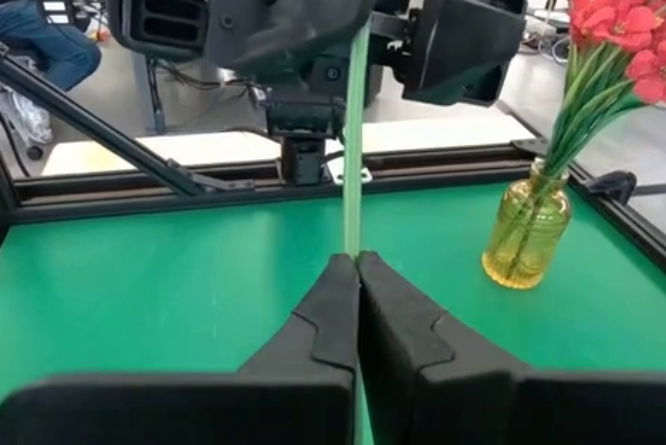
> For a two-finger grasp, how wide is the vase at (536, 208) in metres?
0.06 meters
